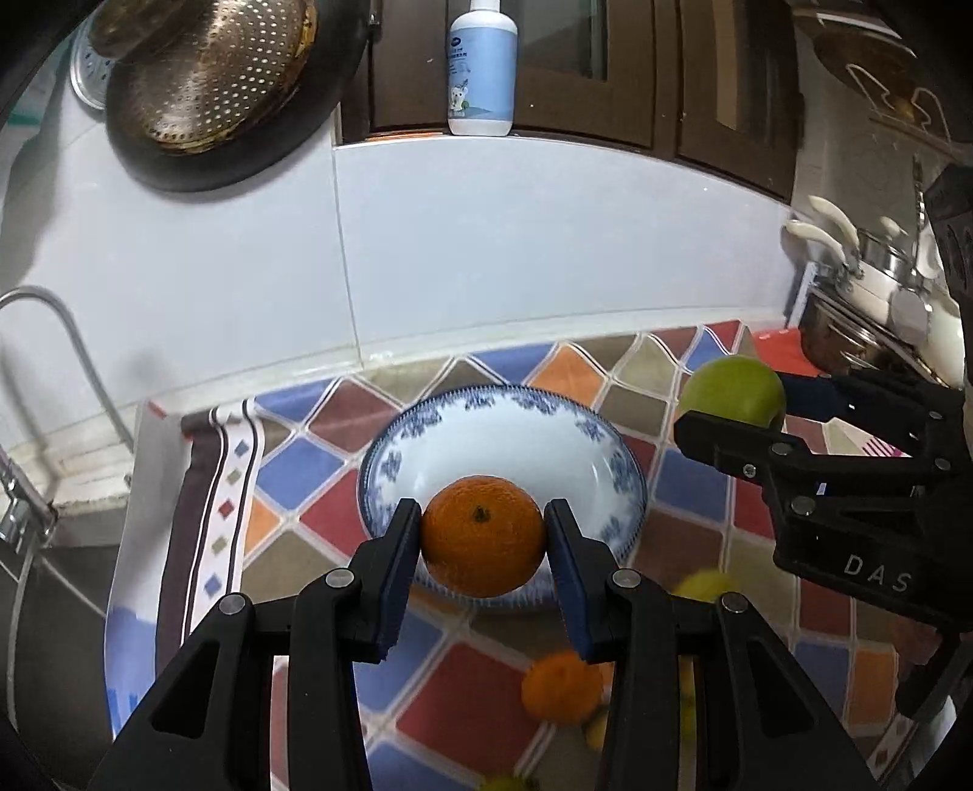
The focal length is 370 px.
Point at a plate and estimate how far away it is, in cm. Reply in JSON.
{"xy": [615, 463], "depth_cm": 28.9}
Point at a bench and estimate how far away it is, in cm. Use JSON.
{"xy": [463, 700], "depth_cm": 16.0}
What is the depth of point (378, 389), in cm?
33.7
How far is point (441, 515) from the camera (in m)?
0.10
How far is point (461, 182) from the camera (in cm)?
27.3
